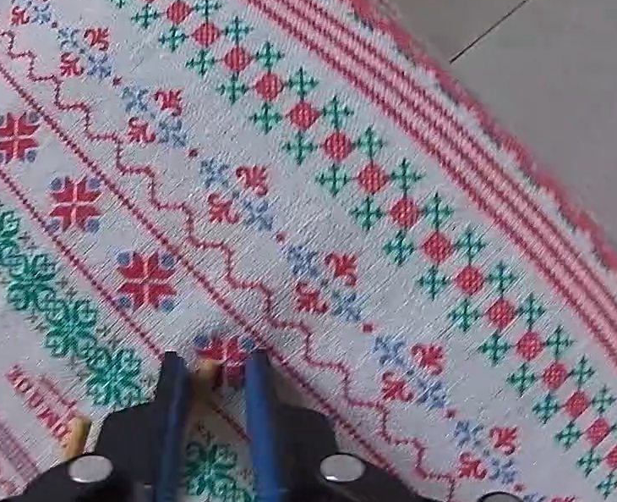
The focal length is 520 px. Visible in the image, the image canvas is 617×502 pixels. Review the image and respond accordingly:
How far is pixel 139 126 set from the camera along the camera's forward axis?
12.8cm

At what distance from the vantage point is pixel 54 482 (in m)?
0.068

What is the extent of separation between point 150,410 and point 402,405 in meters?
0.062

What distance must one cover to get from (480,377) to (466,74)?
32.8 cm

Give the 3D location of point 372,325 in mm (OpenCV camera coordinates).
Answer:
(16, 18, 124)

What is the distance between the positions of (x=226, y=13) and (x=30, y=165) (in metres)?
0.069

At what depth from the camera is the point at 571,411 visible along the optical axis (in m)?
0.121

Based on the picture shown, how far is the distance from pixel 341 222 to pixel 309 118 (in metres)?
0.027

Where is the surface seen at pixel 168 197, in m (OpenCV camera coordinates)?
(-0.035, -0.013, 0.127)

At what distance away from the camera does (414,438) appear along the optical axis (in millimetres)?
123

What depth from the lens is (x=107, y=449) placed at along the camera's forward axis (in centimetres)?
8.1

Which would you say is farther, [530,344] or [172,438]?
[530,344]

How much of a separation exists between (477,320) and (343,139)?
55 mm

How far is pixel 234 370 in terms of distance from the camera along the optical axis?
0.126m

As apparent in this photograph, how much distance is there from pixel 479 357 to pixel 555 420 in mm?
29

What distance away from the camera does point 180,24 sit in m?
0.128

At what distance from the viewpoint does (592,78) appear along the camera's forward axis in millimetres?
383

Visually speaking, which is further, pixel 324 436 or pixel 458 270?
pixel 458 270

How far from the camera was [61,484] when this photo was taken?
67 millimetres

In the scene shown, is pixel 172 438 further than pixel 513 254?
No

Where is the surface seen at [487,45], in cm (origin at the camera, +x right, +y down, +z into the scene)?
(15.3, -16.5, 38.8)
